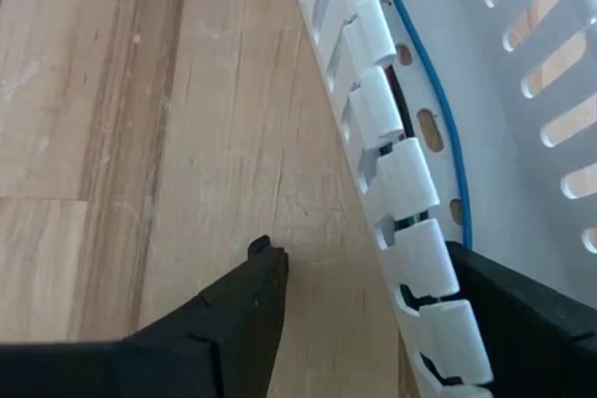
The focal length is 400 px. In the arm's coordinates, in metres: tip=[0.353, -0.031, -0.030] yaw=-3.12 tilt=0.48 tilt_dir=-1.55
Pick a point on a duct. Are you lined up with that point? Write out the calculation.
Duct: pixel (411, 237)
Spot straight below the gripper: (369, 265)
Error right in the picture: about 0.006 m
Error up in the picture: about 0.007 m
Picture right, in the arm's axes = (cos(yaw), sin(yaw)) = (cos(-3.12), sin(-3.12)) = (-1.000, -0.022)
Picture up, in the arm's axes = (-sin(yaw), cos(yaw)) = (0.022, -1.000)
Move = error right * picture right + error up * picture up = 0.006 * (-1.000, -0.022) + 0.007 * (0.022, -1.000) = (-0.006, -0.007) m
Goal = tip + move = (0.353, -0.031) + (-0.006, -0.007) = (0.347, -0.038) m
Length of the move = sqrt((-0.006)^2 + (-0.007)^2) = 0.009 m
Lined up (within 0.02 m)? 0.009 < 0.02, so yes
